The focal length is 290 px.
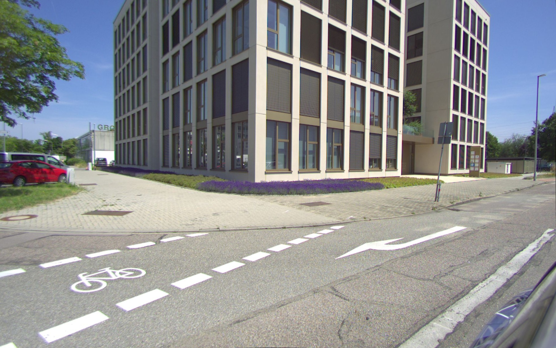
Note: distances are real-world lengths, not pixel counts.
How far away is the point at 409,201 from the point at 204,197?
886cm

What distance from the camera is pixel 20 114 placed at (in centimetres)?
1152

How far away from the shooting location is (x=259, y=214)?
9.09 m

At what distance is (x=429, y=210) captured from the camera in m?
10.9

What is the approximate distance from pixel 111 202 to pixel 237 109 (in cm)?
985

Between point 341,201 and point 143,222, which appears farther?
point 341,201

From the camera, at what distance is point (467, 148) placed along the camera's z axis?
38094mm

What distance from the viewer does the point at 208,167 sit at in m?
21.0

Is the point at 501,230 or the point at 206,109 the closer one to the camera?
the point at 501,230

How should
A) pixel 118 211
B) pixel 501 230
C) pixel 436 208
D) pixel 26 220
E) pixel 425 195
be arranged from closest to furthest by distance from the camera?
pixel 501 230
pixel 26 220
pixel 118 211
pixel 436 208
pixel 425 195

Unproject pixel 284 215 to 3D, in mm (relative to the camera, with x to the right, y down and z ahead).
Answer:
(323, 1335, 8967)

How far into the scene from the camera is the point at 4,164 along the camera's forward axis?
1554cm

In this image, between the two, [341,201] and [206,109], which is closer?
[341,201]

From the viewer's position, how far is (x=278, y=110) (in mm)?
17621

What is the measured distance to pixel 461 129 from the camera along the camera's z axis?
3658cm

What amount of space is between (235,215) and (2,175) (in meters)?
14.3

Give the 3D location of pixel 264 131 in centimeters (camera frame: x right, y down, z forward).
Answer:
(-56, -219, 1678)

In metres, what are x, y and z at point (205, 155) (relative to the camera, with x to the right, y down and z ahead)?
(-5.41, -1.19, 22.61)

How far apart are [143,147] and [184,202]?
27.1 m

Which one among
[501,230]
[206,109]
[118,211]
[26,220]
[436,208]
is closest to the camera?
[501,230]

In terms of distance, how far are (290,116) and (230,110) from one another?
12.7 ft

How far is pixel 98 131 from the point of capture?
62.3 metres

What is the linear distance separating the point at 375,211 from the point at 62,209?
10.2 metres
